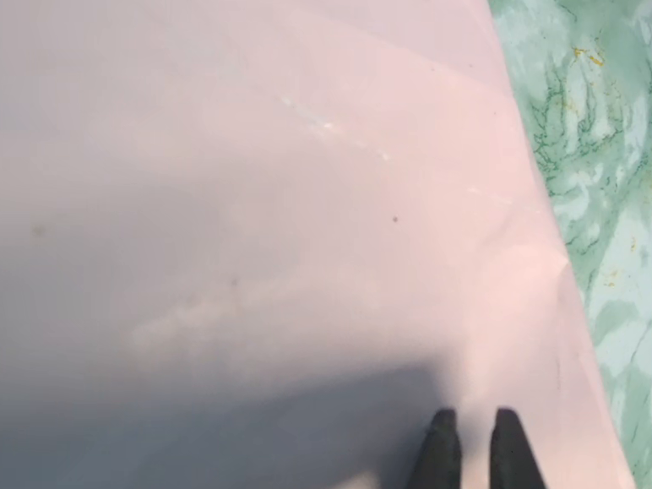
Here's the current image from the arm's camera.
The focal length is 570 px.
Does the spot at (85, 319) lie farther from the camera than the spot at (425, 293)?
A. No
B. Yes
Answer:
A
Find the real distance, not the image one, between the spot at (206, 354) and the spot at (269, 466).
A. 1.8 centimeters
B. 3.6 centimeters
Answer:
A
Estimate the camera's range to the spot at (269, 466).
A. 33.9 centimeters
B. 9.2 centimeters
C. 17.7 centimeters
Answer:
B
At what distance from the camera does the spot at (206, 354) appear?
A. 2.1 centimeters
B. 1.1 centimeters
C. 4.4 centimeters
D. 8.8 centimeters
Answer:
D
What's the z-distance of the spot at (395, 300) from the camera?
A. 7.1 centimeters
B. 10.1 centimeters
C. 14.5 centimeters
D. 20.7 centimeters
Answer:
B
